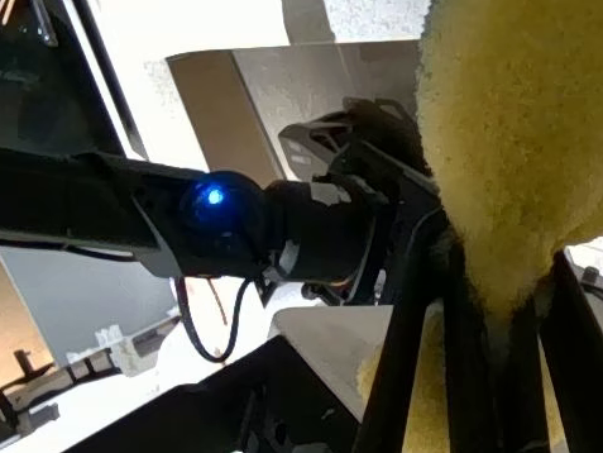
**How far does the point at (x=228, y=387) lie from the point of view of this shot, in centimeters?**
approx. 34.0 cm

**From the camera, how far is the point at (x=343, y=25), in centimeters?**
approx. 59.8 cm

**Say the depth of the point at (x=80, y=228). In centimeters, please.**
approx. 58.8 cm

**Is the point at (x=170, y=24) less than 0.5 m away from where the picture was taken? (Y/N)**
N

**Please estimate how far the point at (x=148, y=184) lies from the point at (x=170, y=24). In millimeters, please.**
approx. 483 mm

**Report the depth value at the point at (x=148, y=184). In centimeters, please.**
approx. 60.2 cm

